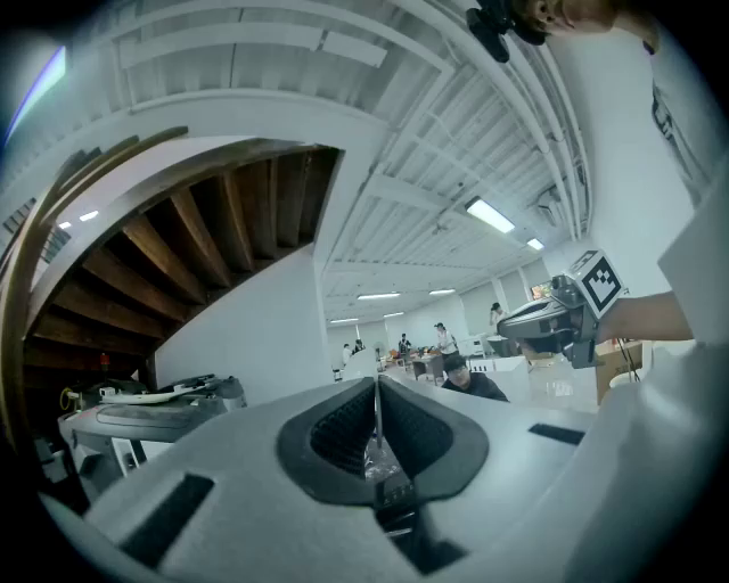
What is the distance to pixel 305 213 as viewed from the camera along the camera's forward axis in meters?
1.612

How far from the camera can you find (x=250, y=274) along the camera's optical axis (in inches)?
61.69

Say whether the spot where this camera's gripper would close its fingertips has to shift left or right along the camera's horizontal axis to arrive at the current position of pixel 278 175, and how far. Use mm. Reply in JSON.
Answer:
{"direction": "left", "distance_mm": 653}

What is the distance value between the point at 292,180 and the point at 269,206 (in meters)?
0.253

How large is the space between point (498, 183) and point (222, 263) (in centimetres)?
299.5

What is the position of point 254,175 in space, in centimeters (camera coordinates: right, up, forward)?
(-69.4, 70.0, 80.3)

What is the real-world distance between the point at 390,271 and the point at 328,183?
2.398m

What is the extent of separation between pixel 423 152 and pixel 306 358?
7.398 ft

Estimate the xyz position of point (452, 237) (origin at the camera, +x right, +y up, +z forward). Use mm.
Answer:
(1375, 913, 2637)

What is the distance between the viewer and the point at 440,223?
1828mm

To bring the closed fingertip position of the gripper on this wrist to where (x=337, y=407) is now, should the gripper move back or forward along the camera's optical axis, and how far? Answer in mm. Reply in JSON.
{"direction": "back", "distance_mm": 42}

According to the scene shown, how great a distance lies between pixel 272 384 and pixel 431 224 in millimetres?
2719

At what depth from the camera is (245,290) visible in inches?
60.21

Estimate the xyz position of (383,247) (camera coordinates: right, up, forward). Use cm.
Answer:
(21.0, 70.9, 267.9)

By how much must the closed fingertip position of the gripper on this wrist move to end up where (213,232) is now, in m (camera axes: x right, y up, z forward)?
(-1.113, 0.473, 0.823)

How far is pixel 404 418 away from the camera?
0.075 metres

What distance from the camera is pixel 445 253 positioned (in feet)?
10.406

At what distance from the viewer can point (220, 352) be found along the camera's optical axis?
4.131 feet

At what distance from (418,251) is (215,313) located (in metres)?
2.994

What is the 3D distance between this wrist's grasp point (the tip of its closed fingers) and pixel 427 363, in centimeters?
487.2

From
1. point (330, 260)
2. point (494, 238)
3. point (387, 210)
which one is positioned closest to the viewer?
point (387, 210)

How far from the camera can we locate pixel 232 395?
895 mm

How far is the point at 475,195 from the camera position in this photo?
155.3 centimetres

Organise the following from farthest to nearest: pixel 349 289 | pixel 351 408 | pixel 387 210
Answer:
pixel 349 289, pixel 387 210, pixel 351 408

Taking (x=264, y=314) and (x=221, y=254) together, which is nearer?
(x=221, y=254)

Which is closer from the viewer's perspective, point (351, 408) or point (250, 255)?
point (351, 408)

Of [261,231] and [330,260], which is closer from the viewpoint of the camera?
[261,231]
